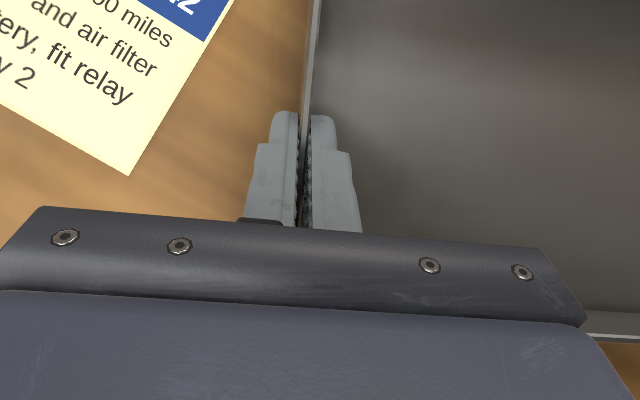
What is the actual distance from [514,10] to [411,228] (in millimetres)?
124

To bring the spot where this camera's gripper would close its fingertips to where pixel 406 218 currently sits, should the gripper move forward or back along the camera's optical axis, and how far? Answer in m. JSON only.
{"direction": "forward", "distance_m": 0.025}

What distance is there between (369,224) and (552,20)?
14.2cm

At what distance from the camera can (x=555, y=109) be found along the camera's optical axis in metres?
0.191

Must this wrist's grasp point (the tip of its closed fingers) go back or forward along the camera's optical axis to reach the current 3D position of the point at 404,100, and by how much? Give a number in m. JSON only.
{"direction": "forward", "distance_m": 0.021}

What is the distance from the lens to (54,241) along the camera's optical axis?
0.218 feet

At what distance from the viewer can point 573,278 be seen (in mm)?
197

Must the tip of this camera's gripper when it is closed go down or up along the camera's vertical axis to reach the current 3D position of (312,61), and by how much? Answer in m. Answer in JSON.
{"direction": "up", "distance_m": 0.025}

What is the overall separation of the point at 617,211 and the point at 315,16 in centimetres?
19.0

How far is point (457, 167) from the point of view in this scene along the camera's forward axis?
187 millimetres

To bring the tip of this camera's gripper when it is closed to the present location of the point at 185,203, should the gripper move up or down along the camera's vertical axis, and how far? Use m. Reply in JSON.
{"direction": "down", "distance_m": 0.031}

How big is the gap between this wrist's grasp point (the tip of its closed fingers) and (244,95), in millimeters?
40

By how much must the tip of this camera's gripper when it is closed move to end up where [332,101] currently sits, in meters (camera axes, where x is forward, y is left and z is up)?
(0.018, -0.014, 0.019)

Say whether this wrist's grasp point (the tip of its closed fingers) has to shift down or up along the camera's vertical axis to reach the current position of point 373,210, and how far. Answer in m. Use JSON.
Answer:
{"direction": "down", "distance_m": 0.035}

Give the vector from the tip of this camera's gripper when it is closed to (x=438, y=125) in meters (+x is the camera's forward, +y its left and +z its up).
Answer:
(0.024, -0.068, 0.009)

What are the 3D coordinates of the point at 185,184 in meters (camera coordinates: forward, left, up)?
(0.177, 0.066, 0.008)

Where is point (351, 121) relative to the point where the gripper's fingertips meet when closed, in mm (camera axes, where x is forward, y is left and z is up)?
(19, -24, 10)

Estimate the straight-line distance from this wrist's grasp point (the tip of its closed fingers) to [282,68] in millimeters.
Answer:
41

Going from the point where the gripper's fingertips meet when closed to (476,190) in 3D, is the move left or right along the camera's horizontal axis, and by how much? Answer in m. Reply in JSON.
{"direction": "right", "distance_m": 0.089}

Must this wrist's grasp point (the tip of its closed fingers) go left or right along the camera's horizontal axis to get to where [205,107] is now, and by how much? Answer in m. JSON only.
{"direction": "left", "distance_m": 0.048}
